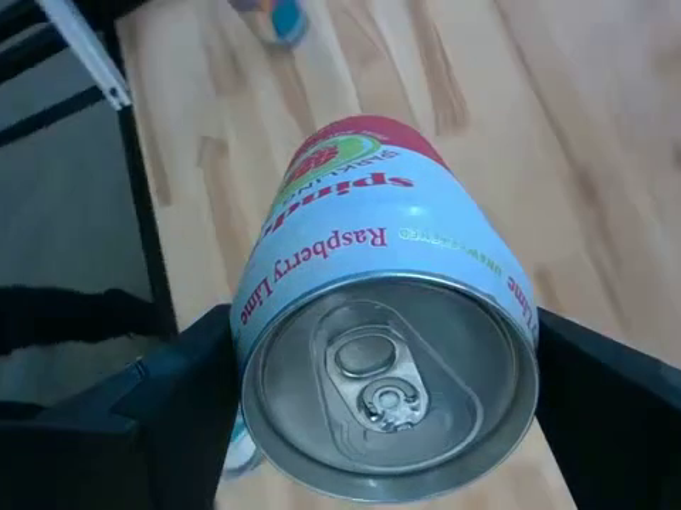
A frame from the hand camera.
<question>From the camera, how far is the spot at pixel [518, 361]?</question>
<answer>The depth is 91 mm.</answer>
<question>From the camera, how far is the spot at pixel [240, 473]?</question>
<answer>The depth is 406 mm.</answer>
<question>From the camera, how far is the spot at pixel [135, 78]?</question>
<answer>The depth is 508 mm.</answer>
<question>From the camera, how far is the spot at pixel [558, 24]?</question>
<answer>The depth is 376 mm.</answer>
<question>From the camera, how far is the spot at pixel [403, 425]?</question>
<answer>The depth is 98 mm.</answer>
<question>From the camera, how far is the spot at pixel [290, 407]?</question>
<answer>The depth is 97 mm.</answer>
